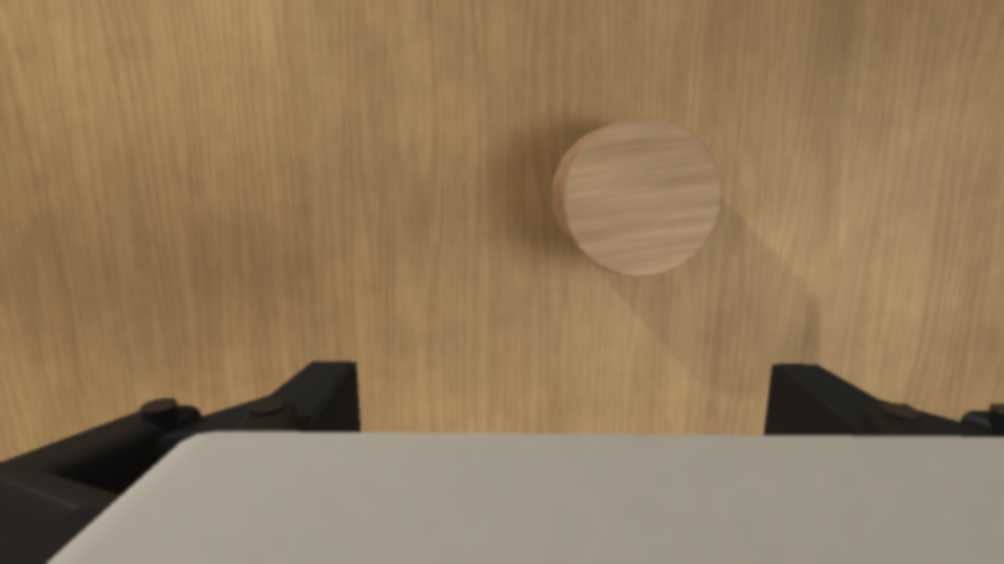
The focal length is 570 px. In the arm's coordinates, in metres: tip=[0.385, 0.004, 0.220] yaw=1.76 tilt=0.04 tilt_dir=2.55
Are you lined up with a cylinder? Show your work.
Cylinder: at (637, 196)
Spot straight below the gripper: (523, 274)
Error right in the image ≈ 0.037 m
Error up in the image ≈ 0.036 m
Image right, in the arm's axes = (cos(yaw), sin(yaw)) = (cos(1.76), sin(1.76)) = (-0.188, 0.982)
Image up, in the arm's axes = (-sin(yaw), cos(yaw)) = (-0.982, -0.188)
Move = error right × image right + error up × image up = 0.037 × (-0.188, 0.982) + 0.036 × (-0.982, -0.188) = (-0.042, 0.030) m
Target = tip + move = (0.385, 0.004) + (-0.042, 0.030) = (0.343, 0.034) m
Distance to move = √((-0.042)² + 0.030²) = 0.052 m
Lined up (within 0.02 m)? 0.052 ≥ 0.02, so no
